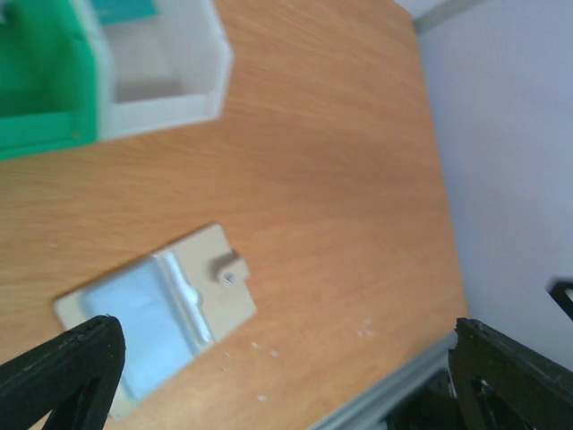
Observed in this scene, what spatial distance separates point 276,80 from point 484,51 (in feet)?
1.808

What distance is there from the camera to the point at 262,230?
0.404 metres

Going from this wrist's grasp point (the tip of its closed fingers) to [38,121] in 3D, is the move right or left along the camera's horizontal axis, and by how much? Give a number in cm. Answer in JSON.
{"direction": "left", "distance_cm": 16.3}

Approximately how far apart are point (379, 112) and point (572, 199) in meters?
0.399

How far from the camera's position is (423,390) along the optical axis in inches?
22.33

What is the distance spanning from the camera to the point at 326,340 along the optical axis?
445 mm

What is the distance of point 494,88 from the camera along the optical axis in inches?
28.83

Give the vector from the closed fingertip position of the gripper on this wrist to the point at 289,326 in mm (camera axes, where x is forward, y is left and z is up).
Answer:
(312, -6, -99)

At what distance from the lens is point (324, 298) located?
45.5cm

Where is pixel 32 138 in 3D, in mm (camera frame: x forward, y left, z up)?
(233, 169, 50)

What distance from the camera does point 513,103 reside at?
2.327ft

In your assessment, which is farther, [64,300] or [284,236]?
[284,236]

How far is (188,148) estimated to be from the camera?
356 millimetres

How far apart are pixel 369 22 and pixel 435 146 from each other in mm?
301

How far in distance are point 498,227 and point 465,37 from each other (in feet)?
1.401

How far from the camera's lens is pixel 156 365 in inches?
11.51

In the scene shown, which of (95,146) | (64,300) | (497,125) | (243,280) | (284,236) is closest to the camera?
(64,300)

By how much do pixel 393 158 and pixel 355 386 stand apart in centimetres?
39.0

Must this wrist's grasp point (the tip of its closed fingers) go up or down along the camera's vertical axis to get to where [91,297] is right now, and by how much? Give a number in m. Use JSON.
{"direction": "down", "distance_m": 0.033}

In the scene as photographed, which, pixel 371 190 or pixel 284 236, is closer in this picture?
pixel 284 236

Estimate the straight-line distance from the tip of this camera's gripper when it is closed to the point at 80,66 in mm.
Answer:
230

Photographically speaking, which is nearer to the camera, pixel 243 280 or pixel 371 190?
pixel 243 280

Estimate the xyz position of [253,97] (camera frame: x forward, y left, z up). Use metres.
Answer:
(0.430, 0.037, 0.141)

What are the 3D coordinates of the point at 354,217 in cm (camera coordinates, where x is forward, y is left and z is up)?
(52.8, -10.6, -0.7)

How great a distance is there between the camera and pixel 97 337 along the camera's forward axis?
8.2cm

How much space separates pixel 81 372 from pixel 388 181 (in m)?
0.591

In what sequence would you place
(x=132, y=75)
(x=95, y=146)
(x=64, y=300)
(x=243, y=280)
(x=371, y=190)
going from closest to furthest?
(x=64, y=300)
(x=95, y=146)
(x=132, y=75)
(x=243, y=280)
(x=371, y=190)
